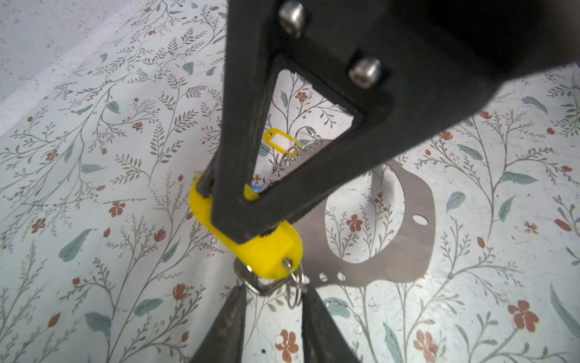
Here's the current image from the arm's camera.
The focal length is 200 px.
- TCP correction for the yellow plastic tag located at (262,252): Left by 3 millimetres, then up by 32 millimetres
